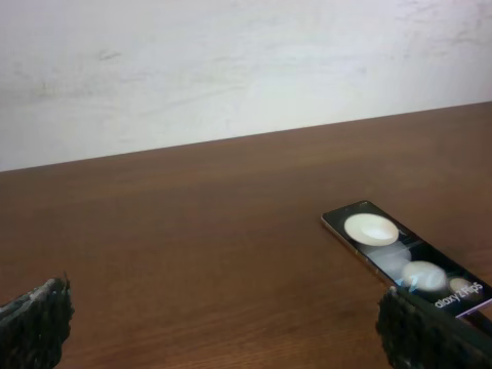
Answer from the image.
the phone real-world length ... 165 millimeters
